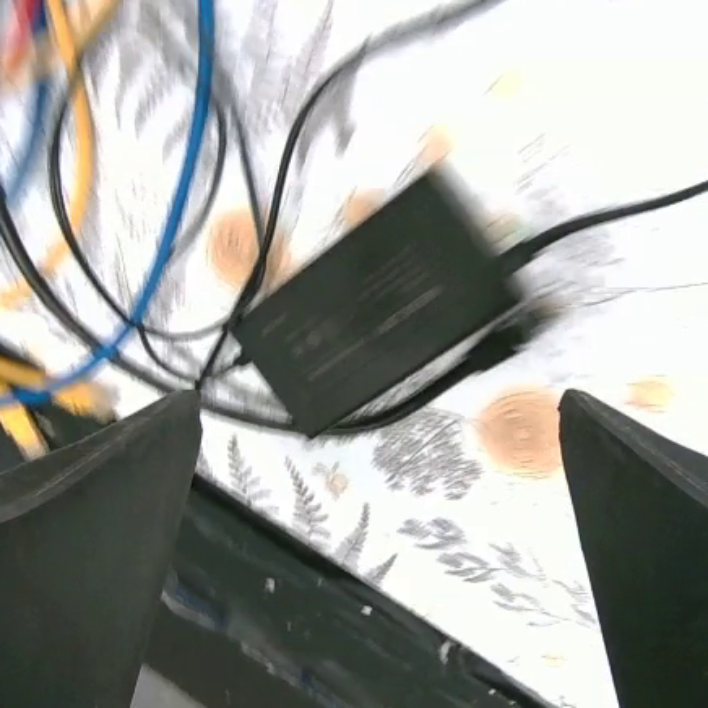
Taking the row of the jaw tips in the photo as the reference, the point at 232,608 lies below it.
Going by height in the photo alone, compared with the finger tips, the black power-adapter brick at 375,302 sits higher.
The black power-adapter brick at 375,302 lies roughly 10cm from the fingertips.
